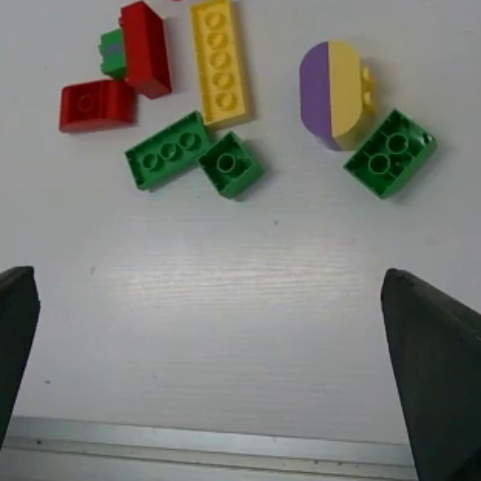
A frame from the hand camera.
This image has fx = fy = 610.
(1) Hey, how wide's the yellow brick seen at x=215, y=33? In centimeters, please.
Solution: 3.2 centimeters.
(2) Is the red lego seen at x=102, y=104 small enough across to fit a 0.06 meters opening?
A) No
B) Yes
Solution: B
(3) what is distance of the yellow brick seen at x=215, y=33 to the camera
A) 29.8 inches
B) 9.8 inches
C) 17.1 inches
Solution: C
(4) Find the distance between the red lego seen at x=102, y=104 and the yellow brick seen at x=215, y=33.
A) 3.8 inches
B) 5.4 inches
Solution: A
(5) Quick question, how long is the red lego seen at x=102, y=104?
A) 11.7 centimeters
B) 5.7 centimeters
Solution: B
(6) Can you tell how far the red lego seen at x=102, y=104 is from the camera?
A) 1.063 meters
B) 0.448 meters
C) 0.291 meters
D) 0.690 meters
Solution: B
